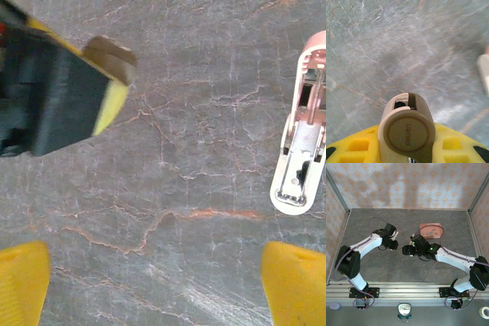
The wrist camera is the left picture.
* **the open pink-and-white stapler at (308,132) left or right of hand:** Right
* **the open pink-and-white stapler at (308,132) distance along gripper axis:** 96 millimeters
